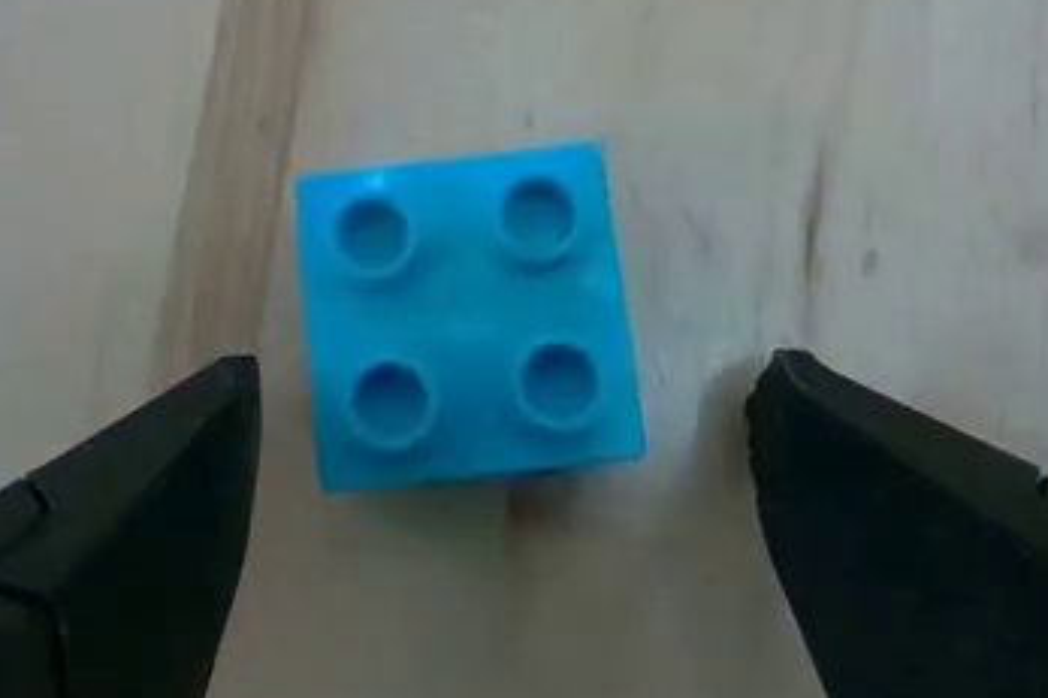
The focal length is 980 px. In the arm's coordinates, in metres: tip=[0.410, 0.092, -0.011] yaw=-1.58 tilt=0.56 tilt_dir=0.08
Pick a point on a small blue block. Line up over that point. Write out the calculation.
Small blue block: pixel (469, 358)
Spot straight below the gripper: (506, 391)
Gap right in the image ≈ -0.004 m
Gap up in the image ≈ 0.002 m
Image right, in the arm's axes = (cos(yaw), sin(yaw)) = (cos(-1.58), sin(-1.58)) = (-0.009, -1.000)
Image up, in the arm's axes = (-sin(yaw), cos(yaw)) = (1.000, -0.009)
Move = gap right × image right + gap up × image up = -0.004 × (-0.009, -1.000) + 0.002 × (1.000, -0.009) = (0.002, 0.004) m
Target = tip + move = (0.410, 0.092) + (0.002, 0.004) = (0.412, 0.096) m
Distance to move = √(0.002² + 0.004²) = 0.004 m
Lined up already (within 0.02 m)? 0.004 < 0.02, so yes
